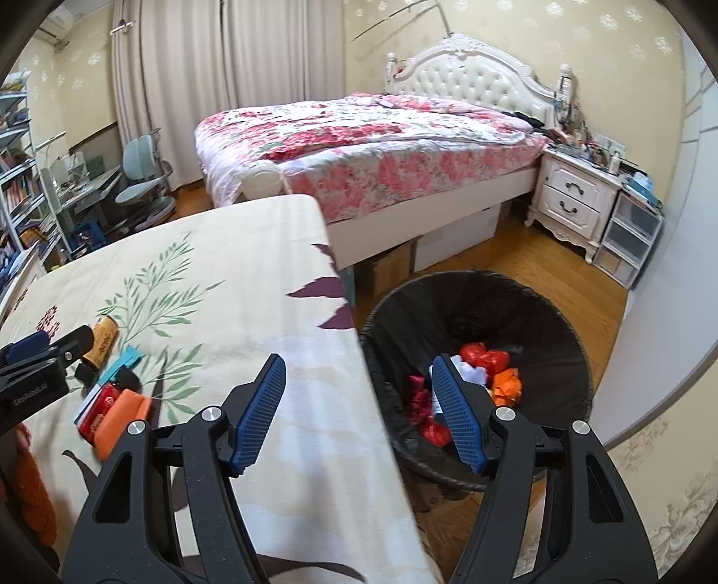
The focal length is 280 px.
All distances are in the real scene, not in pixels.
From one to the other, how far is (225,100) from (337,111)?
1.783 meters

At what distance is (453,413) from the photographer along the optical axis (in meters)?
0.085

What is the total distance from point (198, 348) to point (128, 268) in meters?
0.218

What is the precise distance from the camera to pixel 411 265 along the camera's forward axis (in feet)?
3.941

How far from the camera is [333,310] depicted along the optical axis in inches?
8.82

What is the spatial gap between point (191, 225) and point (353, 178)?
1.575 feet

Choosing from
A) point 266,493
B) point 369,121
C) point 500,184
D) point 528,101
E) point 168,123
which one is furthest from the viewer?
point 168,123

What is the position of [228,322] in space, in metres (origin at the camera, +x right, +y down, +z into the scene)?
(-0.108, 0.027, 0.209)

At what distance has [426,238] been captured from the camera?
113.6 cm

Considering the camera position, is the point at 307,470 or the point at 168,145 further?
the point at 168,145

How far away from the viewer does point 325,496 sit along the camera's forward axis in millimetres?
120

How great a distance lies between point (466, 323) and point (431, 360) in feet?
0.276

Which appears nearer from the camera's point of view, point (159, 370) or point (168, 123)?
point (159, 370)

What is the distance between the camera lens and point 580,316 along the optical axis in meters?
1.006

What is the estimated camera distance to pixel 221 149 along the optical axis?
31.48 inches

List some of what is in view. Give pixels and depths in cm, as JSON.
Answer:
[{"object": "black-lined bin", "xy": [557, 317], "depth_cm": 29.0}, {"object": "white nightstand", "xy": [574, 202], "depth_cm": 122.2}]

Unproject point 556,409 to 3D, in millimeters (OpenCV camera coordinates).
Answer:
(220, 135, 232)

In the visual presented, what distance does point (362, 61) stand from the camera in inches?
99.45
